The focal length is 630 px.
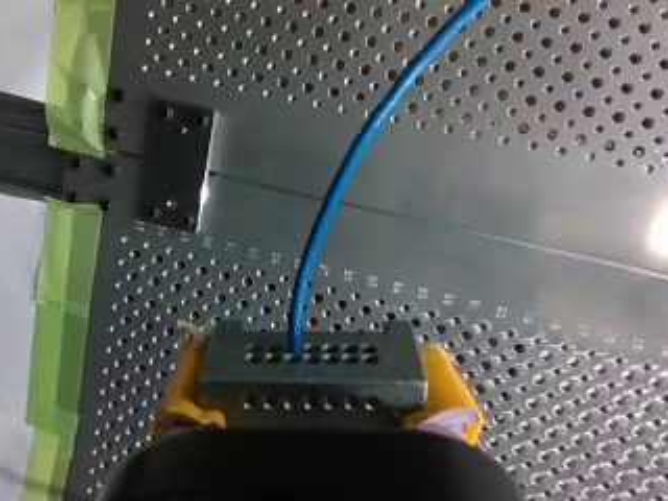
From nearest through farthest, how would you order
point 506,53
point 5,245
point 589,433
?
point 506,53 < point 589,433 < point 5,245

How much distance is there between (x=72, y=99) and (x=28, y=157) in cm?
6.7

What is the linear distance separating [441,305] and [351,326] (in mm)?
73

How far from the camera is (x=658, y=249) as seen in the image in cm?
46.3

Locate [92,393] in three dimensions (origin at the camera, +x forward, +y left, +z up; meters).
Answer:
(0.549, 0.215, -0.128)

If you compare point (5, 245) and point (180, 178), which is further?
point (5, 245)

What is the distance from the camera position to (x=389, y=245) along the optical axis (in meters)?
0.49

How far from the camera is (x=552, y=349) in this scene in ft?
1.59

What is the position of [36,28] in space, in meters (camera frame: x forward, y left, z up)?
(0.502, 0.239, 0.179)

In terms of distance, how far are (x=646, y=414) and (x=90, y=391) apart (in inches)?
17.97

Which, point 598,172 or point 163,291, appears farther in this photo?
point 163,291

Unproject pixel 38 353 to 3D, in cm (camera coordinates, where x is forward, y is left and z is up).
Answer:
(55.0, 26.4, -9.2)

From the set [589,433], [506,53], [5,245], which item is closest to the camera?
[506,53]

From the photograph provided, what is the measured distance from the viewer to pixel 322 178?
490 millimetres

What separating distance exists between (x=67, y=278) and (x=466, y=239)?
33.6 cm

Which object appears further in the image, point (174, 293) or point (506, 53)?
point (174, 293)

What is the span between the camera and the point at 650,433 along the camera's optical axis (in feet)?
1.59

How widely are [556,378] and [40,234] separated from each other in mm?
438

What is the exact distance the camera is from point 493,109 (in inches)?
18.21

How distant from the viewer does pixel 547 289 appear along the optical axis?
0.48 metres

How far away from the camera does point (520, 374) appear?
0.49m

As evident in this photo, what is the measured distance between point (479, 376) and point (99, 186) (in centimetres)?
34.5

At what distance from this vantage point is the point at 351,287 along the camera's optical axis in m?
0.50
